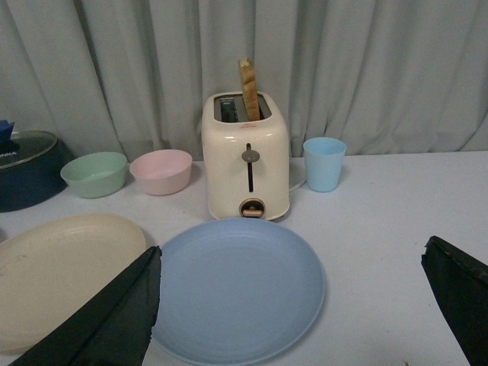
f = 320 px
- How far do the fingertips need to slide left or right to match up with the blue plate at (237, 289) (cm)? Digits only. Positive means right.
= -2.9
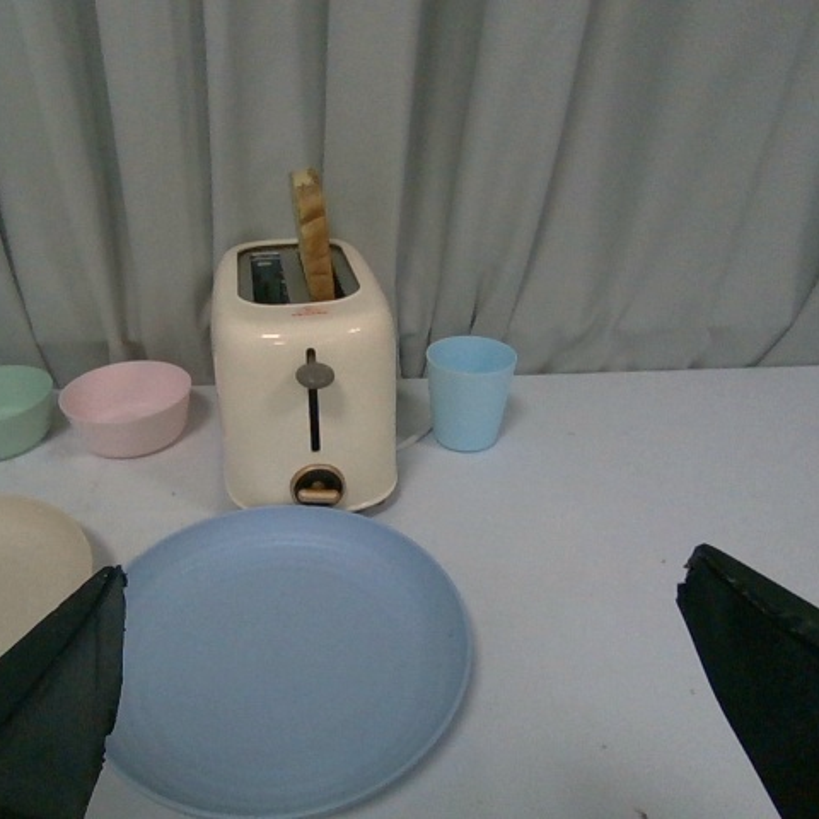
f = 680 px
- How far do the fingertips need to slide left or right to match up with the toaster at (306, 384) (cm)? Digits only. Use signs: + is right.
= -1.8
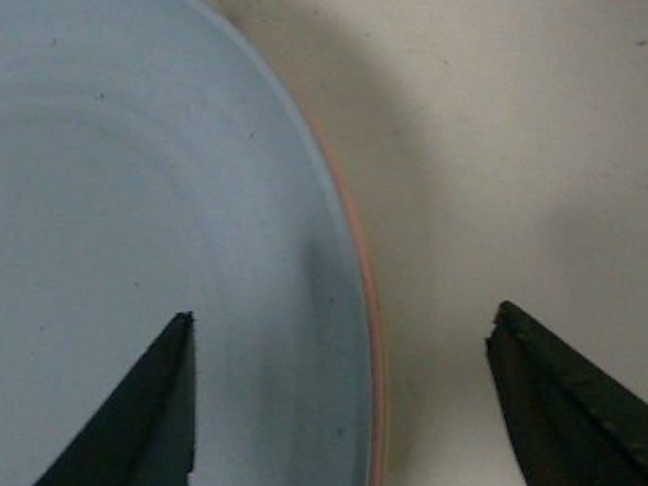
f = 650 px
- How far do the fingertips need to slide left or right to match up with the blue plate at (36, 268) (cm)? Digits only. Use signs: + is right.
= -7.4
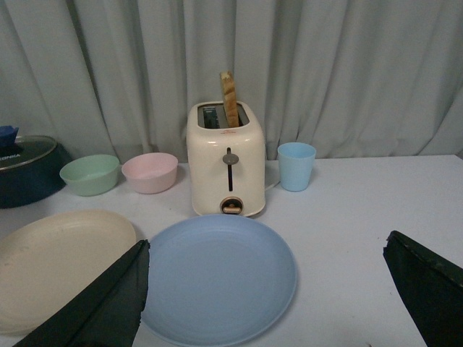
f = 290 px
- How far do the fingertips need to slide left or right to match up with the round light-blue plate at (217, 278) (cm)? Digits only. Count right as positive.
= -2.9
